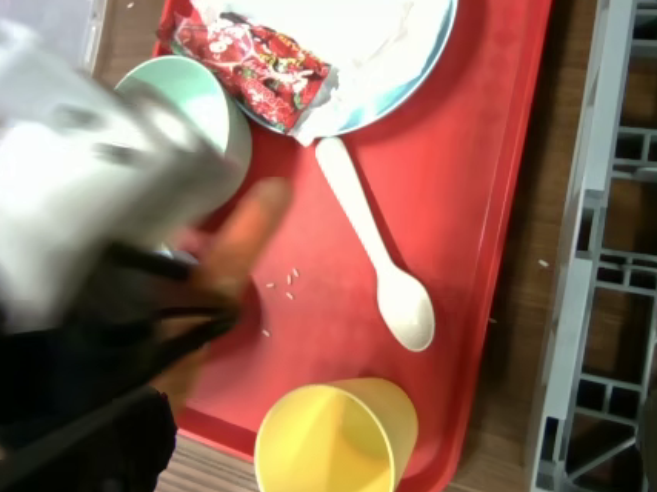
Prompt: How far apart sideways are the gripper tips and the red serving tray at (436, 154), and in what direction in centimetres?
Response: 2.0 to the right

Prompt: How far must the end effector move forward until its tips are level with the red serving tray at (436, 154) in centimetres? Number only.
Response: 25.2

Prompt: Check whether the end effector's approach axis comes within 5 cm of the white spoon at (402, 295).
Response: No.

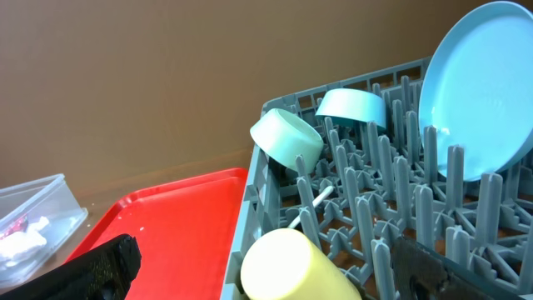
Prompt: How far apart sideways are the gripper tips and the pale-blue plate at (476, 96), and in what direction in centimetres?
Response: 24.7 to the right

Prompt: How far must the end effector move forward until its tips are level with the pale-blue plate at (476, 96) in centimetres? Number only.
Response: 24.0

